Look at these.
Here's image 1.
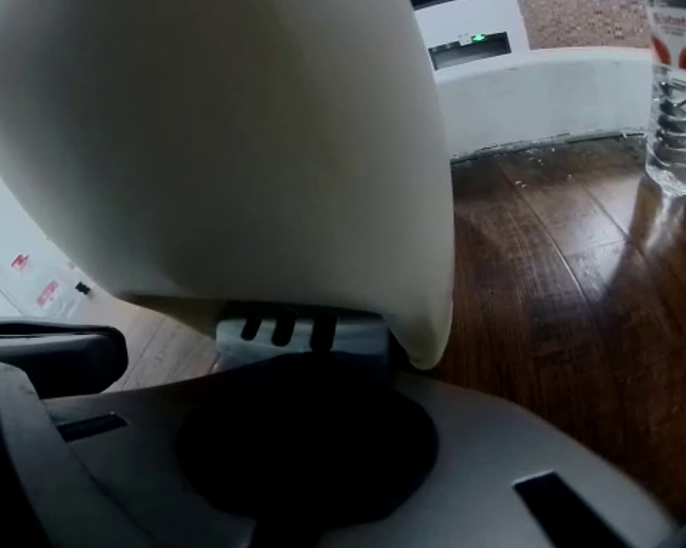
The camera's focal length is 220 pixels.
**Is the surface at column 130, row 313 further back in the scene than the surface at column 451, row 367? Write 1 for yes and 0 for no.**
1

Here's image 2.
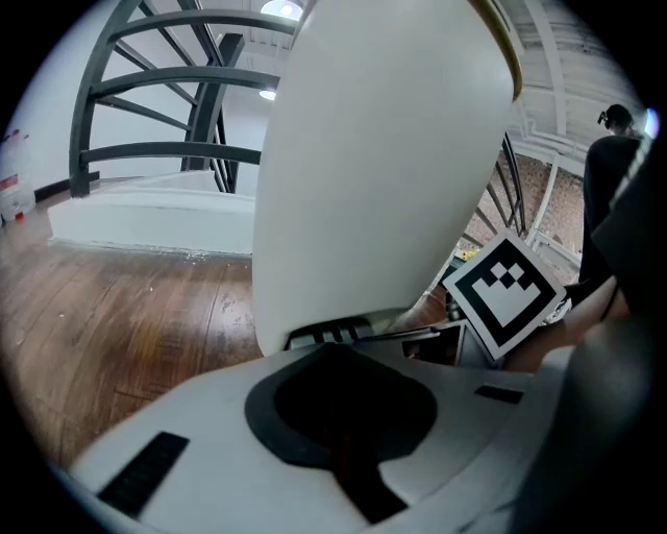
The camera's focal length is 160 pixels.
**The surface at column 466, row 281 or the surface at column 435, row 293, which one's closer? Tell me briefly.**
The surface at column 466, row 281 is closer.

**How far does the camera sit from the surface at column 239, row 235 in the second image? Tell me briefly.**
Close to 39.4 cm.

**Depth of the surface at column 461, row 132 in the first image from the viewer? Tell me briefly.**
It's roughly 27.3 cm from the lens.

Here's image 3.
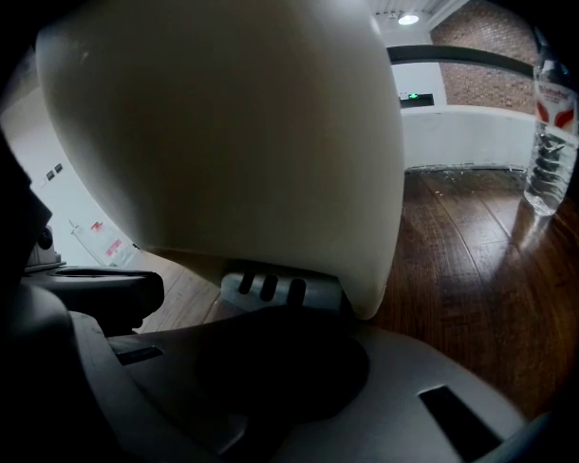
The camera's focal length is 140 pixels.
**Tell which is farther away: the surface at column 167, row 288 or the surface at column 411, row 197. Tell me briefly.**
The surface at column 167, row 288 is further.

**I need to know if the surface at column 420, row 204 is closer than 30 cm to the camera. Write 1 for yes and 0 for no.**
1

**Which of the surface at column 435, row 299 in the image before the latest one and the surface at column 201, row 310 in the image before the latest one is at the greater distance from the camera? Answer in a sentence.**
That would be the surface at column 435, row 299 in the image before the latest one.

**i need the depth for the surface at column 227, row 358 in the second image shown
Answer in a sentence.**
The camera is 17.8 cm from the surface at column 227, row 358 in the second image shown.

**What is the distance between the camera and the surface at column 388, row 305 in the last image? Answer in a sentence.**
The surface at column 388, row 305 in the last image sits about 10.7 cm away.

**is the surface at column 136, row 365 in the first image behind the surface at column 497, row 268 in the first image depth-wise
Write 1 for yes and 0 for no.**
1

